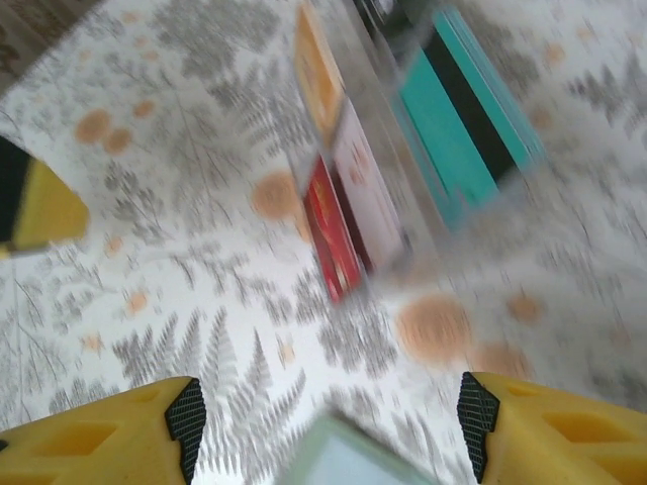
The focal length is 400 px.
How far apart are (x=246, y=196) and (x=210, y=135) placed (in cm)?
7.4

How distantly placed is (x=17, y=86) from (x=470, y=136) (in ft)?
1.623

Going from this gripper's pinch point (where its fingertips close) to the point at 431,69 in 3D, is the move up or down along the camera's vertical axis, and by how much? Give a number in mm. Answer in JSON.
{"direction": "up", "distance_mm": 117}

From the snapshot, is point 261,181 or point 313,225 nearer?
point 313,225

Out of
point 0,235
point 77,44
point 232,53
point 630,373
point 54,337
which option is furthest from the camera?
point 77,44

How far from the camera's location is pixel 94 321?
29.5cm

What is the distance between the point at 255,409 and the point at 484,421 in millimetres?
193

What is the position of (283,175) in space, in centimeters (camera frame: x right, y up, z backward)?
(-3.3, 5.1, -30.3)

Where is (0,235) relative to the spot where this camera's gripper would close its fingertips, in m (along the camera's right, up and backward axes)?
(-0.120, 0.038, -0.049)

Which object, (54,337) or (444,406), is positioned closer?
(444,406)

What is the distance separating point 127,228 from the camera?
1.049 feet

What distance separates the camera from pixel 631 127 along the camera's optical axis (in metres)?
0.252

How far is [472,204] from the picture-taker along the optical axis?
6.57 inches

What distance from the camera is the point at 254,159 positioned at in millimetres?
315

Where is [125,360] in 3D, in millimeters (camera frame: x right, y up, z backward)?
(-142, -83, -277)

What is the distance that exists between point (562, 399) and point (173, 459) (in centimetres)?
7.6

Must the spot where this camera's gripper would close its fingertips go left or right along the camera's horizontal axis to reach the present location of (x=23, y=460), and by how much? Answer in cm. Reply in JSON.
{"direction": "left", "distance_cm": 4.6}

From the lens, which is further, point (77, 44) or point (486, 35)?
point (77, 44)

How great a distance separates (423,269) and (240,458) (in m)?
0.161

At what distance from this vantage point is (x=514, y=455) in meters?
0.069

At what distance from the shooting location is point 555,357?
0.216 meters

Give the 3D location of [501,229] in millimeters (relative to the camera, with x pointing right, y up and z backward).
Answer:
(111, 8, -248)

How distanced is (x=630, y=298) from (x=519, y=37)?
20.5cm

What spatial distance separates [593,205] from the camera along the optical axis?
0.240 m

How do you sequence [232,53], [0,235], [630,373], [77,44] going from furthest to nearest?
1. [77,44]
2. [232,53]
3. [630,373]
4. [0,235]

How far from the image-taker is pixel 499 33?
30.3 centimetres

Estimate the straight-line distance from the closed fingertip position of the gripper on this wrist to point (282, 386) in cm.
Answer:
16.4
